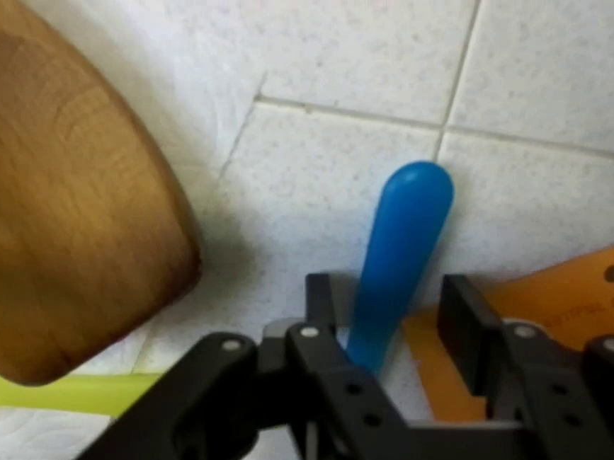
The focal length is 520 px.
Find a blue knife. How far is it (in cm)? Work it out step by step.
Pixel: (403, 240)
Edges: (365, 254), (423, 276)
Apparent size = sqrt((423 - 365)^2 + (276 - 254)^2) = 62 px
True size ≈ 2.0 cm
Distance = focal length * true size / apparent size = 520 * 2.0 / 62 = 16.8 cm
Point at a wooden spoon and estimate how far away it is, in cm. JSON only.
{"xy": [16, 206], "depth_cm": 13.0}
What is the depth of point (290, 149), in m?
0.154
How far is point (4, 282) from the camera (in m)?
0.128
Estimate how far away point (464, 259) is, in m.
0.169
